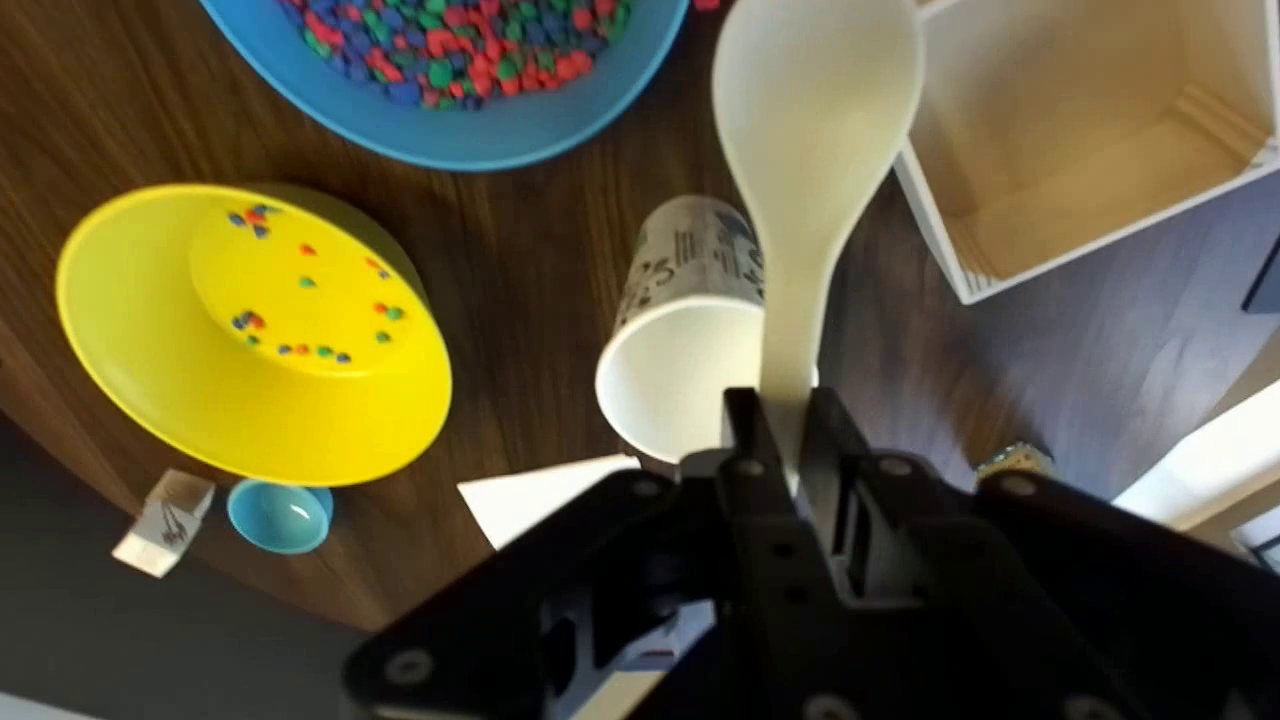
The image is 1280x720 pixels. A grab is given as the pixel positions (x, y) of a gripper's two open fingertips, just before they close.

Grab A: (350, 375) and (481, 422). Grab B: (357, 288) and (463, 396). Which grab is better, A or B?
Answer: A

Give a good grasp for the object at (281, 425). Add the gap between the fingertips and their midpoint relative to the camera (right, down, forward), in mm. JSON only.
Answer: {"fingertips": [[333, 332], [491, 358]], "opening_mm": 80, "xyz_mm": [-119, -9, 376]}

